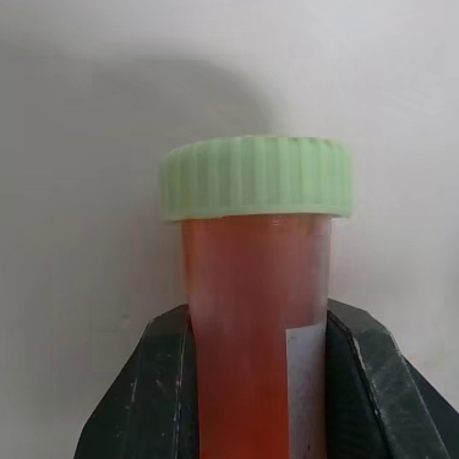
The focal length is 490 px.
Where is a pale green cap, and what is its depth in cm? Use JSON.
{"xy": [251, 175], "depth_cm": 7.1}
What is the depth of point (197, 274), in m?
0.08
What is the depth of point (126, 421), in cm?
6.4
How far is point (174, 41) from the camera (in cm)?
9.7
